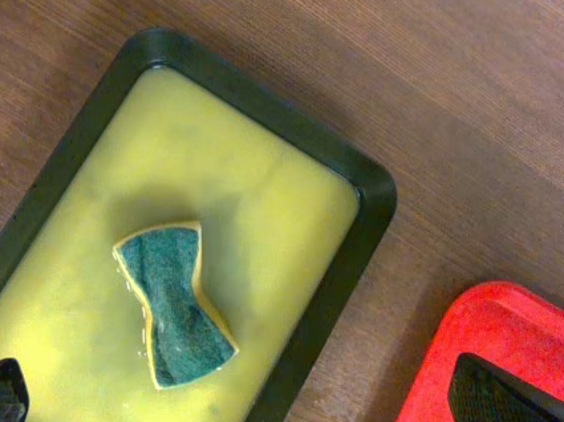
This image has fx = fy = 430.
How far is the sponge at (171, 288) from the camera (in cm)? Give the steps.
Actual size ≈ 9.1 cm
Opposite edges: (153, 227), (199, 378)
Size in pixels = √((199 − 153)² + (378 − 227)²) = 158 px
Distance = focal length × actual size / size in pixels = 430 × 9.1 / 158 = 24.8 cm
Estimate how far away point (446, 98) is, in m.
0.32
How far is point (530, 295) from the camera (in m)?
0.31
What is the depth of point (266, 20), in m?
0.30
